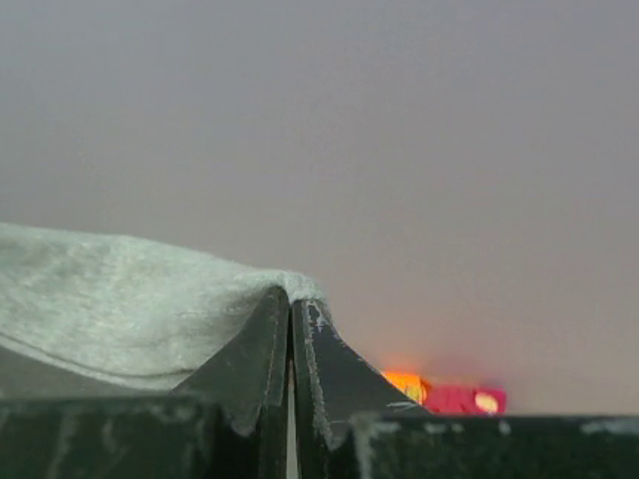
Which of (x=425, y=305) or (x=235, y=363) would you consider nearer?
(x=235, y=363)

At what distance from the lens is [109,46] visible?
47.4 centimetres

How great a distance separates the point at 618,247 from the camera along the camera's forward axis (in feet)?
1.530

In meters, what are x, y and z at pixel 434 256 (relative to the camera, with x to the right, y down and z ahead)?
(0.103, 0.015, 0.531)

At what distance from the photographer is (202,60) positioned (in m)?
0.457

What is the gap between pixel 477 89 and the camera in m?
0.409

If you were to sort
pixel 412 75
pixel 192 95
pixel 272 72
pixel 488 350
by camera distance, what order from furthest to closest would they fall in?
pixel 488 350, pixel 192 95, pixel 272 72, pixel 412 75

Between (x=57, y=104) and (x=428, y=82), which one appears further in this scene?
(x=57, y=104)

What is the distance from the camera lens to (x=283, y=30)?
420mm

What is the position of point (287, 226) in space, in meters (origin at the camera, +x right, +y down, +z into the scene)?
(-0.031, -0.012, 0.560)

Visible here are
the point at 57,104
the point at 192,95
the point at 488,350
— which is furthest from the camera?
the point at 488,350

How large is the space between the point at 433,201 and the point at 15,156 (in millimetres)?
437

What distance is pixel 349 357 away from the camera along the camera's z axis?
97mm

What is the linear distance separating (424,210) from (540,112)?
12.8cm

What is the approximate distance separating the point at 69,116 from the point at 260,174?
195 mm

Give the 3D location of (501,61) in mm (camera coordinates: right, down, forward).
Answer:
(121, -118, 391)

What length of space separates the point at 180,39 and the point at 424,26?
189mm

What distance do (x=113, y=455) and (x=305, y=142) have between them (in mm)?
462

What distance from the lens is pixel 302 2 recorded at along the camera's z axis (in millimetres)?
401

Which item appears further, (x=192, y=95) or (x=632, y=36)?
(x=192, y=95)

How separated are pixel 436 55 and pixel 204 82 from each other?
18.7cm

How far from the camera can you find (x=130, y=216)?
2.032 ft

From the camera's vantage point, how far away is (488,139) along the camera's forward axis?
1.422 ft
